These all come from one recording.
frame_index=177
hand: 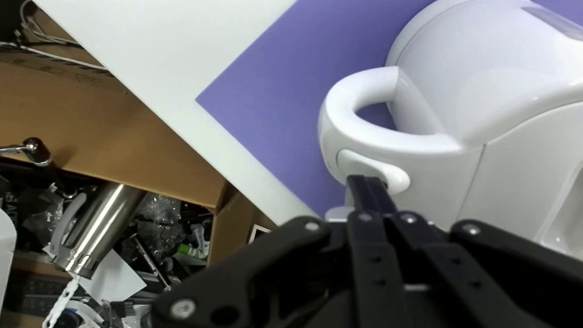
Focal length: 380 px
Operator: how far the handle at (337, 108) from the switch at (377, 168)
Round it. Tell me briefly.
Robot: Estimated: 2 inches.
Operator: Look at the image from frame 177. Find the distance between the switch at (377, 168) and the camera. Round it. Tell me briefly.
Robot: It's 7 inches away.
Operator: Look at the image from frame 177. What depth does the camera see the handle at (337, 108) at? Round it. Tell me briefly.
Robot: 8 inches, roughly.
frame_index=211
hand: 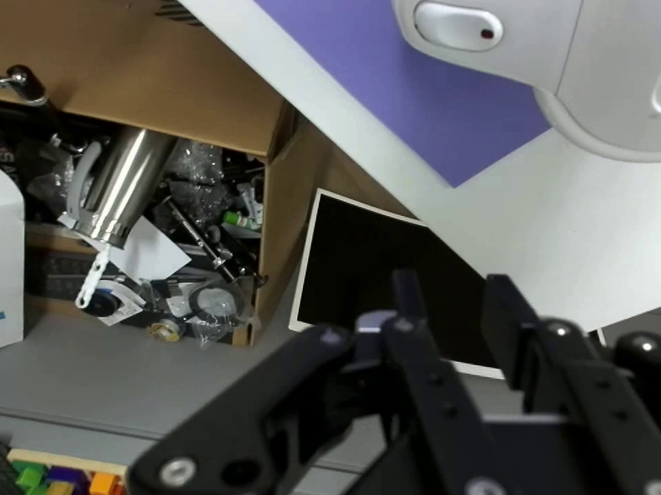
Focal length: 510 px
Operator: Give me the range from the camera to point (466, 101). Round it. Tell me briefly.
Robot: About 16 inches.
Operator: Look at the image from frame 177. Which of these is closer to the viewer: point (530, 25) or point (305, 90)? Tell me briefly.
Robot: Point (530, 25) is nearer the lens.
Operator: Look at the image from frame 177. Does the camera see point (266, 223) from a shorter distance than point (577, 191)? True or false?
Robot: False
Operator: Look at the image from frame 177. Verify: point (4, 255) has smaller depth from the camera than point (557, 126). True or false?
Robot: False
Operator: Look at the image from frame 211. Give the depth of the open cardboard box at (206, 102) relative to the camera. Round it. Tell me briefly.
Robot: 31 inches.
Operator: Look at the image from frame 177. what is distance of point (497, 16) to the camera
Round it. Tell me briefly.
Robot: Estimated at 9 inches.
